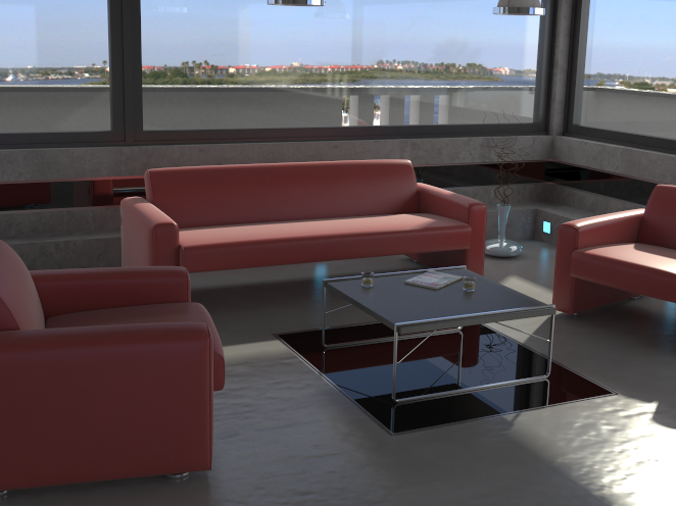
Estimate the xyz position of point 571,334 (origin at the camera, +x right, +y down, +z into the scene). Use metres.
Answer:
(1.54, 0.53, 5.97)

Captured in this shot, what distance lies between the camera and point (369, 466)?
408 cm

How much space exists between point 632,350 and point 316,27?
156 inches

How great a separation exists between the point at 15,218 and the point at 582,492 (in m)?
4.93

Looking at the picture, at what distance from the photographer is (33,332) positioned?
3.68 metres

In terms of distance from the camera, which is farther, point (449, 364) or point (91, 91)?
point (91, 91)

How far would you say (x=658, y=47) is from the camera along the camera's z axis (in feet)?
26.0

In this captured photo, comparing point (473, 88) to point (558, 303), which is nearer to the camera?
point (558, 303)

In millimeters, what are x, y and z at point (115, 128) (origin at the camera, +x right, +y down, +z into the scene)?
(-1796, -1013, 7320)

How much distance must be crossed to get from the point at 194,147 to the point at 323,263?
4.76 ft

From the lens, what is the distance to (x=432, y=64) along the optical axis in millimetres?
8459

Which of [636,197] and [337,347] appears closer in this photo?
[337,347]

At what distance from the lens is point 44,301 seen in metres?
4.55

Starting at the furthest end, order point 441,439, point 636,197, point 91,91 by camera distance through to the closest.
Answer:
point 636,197 > point 91,91 > point 441,439

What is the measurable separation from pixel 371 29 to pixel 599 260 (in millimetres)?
3343

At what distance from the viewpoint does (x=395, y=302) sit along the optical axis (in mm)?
5107

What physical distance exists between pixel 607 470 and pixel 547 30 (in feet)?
19.0

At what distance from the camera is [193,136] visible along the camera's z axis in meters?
7.60

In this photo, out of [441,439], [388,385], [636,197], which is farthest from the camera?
[636,197]

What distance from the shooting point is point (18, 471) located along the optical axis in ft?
12.1

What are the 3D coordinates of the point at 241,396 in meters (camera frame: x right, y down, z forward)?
(-0.51, 0.76, 4.83)

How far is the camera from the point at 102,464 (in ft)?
12.4

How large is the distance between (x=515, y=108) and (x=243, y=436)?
18.4 ft
